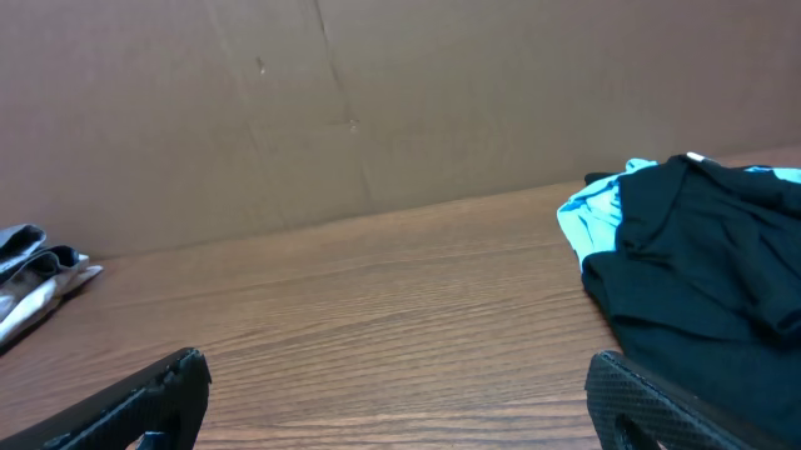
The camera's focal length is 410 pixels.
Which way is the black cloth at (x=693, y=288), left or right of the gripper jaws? right
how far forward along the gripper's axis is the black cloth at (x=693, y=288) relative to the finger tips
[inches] 7.9
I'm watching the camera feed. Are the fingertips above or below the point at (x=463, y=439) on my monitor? above
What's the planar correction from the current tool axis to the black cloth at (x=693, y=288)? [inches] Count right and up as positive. 9.3, -4.3
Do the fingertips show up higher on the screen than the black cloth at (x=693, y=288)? no
